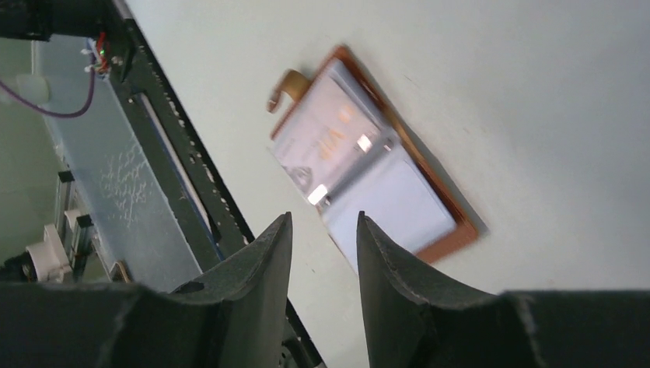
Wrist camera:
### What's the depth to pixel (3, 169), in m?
About 1.347 m.

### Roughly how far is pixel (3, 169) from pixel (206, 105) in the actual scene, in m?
About 1.529 m.

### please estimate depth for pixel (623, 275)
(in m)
About 0.158 m.

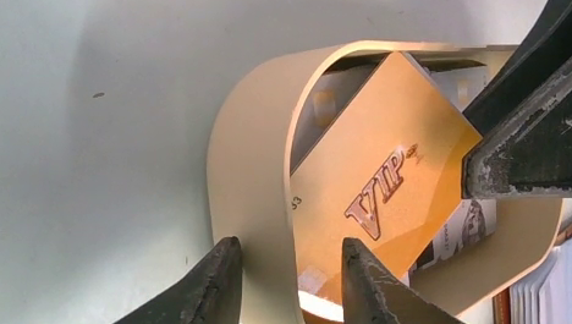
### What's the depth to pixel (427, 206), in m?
About 0.175 m.

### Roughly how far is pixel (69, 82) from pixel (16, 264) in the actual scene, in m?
About 0.048 m.

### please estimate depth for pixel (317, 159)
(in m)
About 0.157 m.

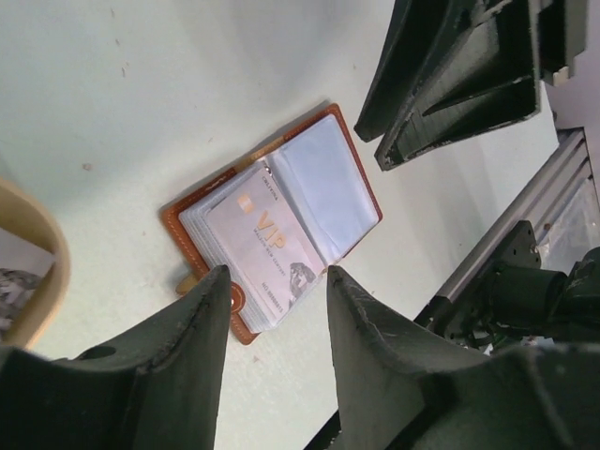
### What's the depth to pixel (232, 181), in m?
About 0.246 m.

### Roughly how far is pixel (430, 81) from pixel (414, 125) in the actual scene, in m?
About 0.025 m.

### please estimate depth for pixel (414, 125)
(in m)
About 0.211 m.

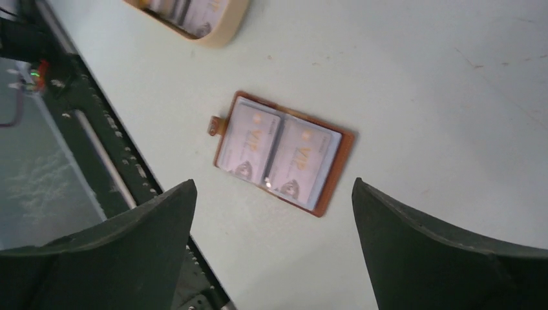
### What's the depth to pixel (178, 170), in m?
About 0.402 m.

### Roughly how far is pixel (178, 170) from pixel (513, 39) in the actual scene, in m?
About 0.403 m.

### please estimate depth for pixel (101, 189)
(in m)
About 0.465 m.

